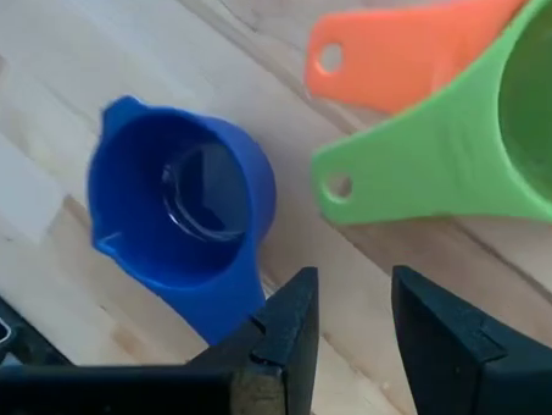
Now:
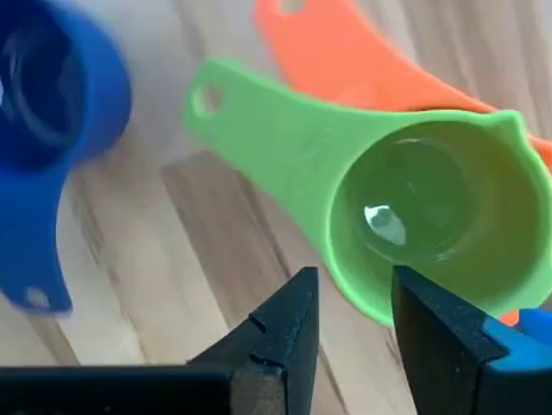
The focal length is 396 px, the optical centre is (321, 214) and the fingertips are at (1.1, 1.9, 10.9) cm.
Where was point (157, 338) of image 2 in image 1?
[396, 379]
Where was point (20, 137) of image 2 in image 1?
[202, 246]
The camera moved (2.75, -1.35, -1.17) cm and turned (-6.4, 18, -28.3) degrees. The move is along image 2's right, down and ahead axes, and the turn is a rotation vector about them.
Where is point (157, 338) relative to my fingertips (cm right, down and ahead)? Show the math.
Same point in image 1: (396, 379)
Lens distortion: small
With the camera's turn undone = (396, 379) rotated by (6.4, -18, 28.3) degrees = (200, 319)
Parallax in x = 200 − 157 = 43 px
Pixels from centre = 200 − 321 = -121 px
Depth = (focal length × move right − pixels from centre × move ahead) ÷ parallax = (396 × 2.75 − (-121) × (-1.17)) ÷ 43 = (1089 − 141.57) ÷ 43 = 947.43 ÷ 43 = 22.0 cm
Right of the camera = (x − centre x) × depth ÷ focal length = (157 − 321) × 22.0 ÷ 396 = -9.1 cm
Down from the camera = (y − centre y) × depth ÷ focal length = (338 − 214) × 22.0 ÷ 396 = 6.9 cm
Offset = (right, down, depth) − fingertips = (-9.1, 6.9, 22.0) − (1.1, 1.9, 10.9) = (-10.2, 5.0, 11.1) cm
Between the fingers? no
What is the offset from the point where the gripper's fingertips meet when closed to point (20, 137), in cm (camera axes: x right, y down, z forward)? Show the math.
Same point in image 1: (202, 246)
Lens distortion: too large to triangulate
Depth by eye ≈ 17.6 cm
Right of the camera ≈ -13.6 cm
Down from the camera ≈ -3.5 cm
Offset = (right, down, depth) − fingertips = (-13.6, -3.5, 17.6) − (1.1, 1.9, 10.9) = (-14.7, -5.4, 6.7) cm
Between the fingers? no
